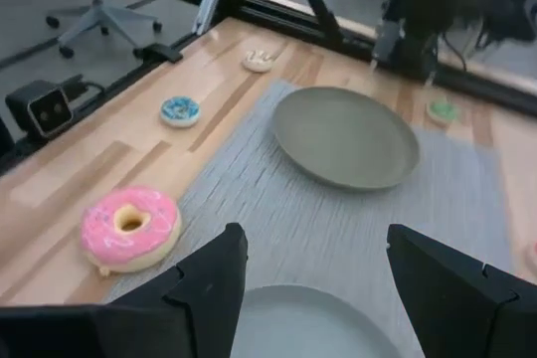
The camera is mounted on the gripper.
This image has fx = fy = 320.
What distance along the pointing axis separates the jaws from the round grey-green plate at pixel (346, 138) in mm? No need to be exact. 331 millimetres
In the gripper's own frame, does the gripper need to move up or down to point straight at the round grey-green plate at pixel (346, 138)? down
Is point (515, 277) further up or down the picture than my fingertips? down
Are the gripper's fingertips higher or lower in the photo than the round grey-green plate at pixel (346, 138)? lower
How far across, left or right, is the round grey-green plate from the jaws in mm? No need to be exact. right: 68 millimetres
